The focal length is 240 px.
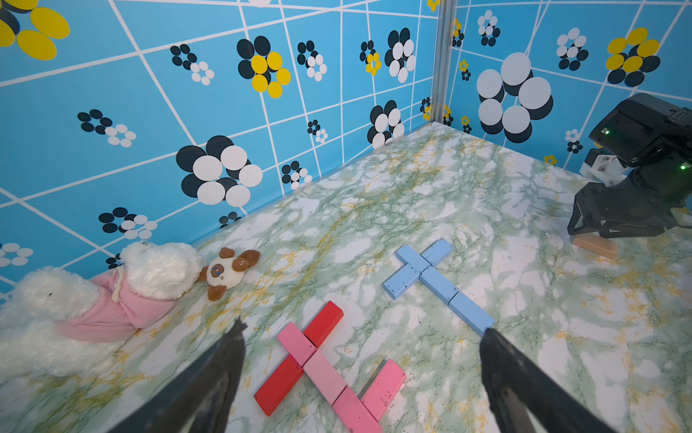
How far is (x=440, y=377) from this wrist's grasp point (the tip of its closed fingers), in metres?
0.311

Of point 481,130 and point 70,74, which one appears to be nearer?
point 70,74

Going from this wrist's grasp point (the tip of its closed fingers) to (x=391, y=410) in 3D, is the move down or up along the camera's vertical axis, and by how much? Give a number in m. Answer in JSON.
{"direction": "down", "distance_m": 0.197}

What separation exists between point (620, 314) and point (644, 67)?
19.39 inches

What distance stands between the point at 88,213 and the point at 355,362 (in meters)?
0.535

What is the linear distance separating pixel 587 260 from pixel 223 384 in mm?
574

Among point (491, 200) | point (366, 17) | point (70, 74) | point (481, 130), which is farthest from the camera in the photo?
point (481, 130)

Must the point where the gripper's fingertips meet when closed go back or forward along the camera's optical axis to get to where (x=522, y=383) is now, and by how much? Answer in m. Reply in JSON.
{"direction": "back", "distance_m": 0.024}

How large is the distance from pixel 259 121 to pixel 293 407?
0.516m

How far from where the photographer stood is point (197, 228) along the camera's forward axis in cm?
57.9

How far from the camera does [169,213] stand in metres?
0.528

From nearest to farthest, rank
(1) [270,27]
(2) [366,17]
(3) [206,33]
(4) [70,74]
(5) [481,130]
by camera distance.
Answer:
(4) [70,74] < (3) [206,33] < (1) [270,27] < (2) [366,17] < (5) [481,130]

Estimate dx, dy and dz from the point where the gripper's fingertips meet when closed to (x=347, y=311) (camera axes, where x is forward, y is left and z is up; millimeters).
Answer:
(311, 16, -119)

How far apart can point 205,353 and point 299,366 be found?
1.047ft

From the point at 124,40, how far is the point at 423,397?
25.88 inches

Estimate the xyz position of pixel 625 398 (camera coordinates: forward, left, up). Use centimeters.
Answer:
(29.6, -32.6, -22.5)

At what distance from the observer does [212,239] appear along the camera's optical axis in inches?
22.09

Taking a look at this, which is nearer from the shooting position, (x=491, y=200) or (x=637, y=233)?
(x=637, y=233)

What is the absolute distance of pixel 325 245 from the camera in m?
0.513

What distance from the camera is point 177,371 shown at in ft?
1.189

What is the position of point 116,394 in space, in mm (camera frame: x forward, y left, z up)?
(347, 344, -255)

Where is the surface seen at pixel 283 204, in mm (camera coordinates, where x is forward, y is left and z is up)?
(627, 190, -2)

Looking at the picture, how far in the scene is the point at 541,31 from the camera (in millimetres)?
608

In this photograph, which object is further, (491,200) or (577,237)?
(491,200)

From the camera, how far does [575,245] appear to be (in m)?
0.456

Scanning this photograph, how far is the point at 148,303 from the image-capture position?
1.201ft

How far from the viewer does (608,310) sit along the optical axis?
368 mm
